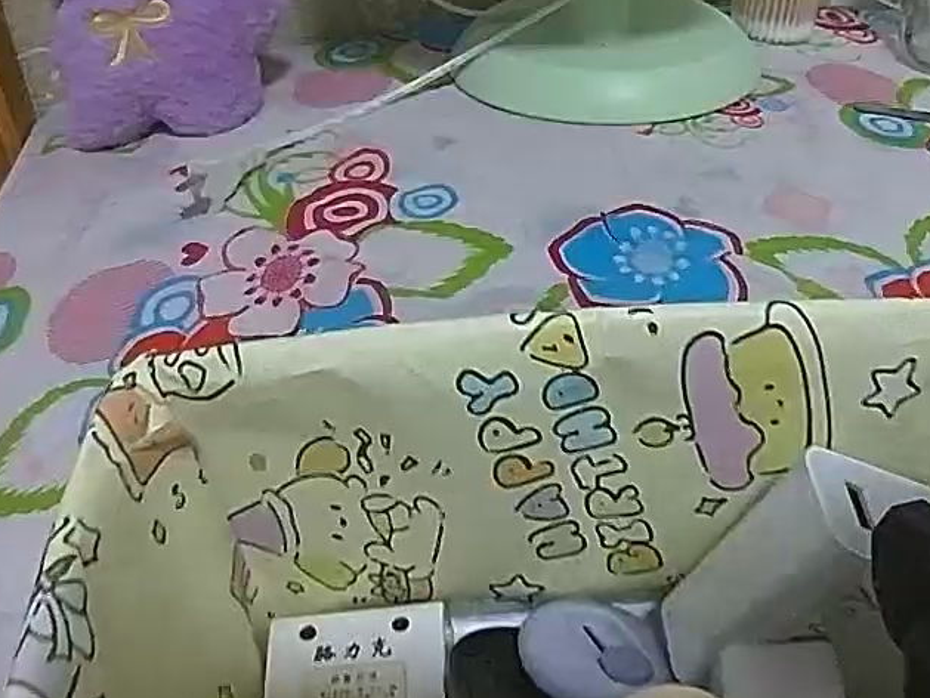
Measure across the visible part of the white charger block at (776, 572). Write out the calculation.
Real size ~ 6.3 cm
Opposite edges: (672, 666), (889, 472)
Size in pixels = sqrt((889 - 672)**2 + (666 - 472)**2) = 291 px
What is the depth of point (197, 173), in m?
0.41
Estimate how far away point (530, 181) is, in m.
0.40
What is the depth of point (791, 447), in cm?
19.4
